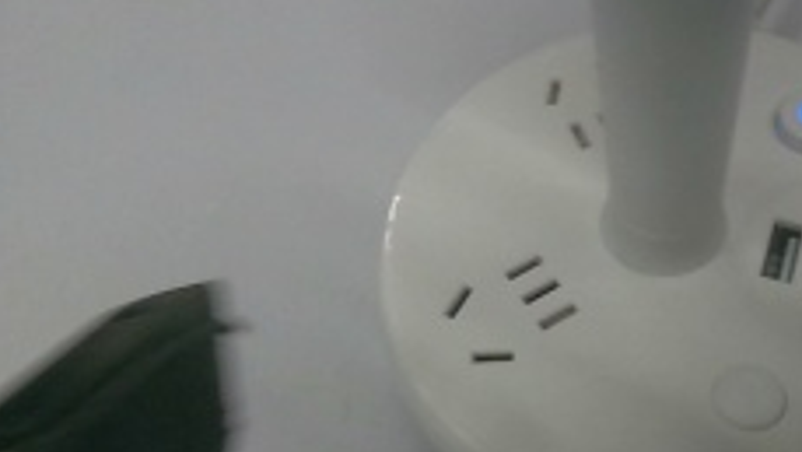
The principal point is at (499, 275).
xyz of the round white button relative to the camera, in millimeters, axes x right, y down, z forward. (44, 20, 131)
